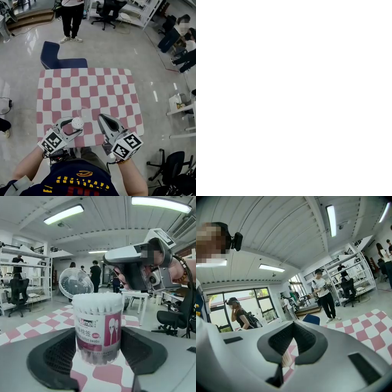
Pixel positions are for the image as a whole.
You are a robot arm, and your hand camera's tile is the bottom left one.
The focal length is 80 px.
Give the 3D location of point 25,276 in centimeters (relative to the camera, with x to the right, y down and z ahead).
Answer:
(-181.7, -41.4, 164.7)

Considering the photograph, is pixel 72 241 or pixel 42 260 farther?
pixel 72 241

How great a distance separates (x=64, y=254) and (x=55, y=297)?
3.469m

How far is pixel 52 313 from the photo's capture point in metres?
0.560

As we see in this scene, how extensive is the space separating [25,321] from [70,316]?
192.6 centimetres

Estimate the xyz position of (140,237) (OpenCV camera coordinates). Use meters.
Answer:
(1.882, -2.485, 2.927)

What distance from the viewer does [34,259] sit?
445.5 centimetres

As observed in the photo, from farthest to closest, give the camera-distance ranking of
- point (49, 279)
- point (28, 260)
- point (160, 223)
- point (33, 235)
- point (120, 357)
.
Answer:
point (28, 260)
point (49, 279)
point (33, 235)
point (160, 223)
point (120, 357)

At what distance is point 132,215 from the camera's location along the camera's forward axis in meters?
1.686

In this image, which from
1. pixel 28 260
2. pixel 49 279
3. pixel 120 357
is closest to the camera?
pixel 120 357

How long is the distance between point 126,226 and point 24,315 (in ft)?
14.188

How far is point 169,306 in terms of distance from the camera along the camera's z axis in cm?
145.9

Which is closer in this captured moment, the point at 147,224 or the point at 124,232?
the point at 147,224

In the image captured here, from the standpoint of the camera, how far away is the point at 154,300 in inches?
151.77

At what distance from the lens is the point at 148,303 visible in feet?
12.222

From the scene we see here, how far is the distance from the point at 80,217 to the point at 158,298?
15.452 feet

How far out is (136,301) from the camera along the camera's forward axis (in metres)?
3.845

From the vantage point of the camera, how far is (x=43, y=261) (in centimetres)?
280.9

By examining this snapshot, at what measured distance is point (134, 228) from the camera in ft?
7.743

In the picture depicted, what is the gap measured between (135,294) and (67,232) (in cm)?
350.4

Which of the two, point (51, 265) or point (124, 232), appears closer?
point (124, 232)

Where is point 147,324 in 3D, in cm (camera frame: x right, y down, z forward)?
(130.8, 80.9, 194.0)

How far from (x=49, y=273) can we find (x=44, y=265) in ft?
1.753
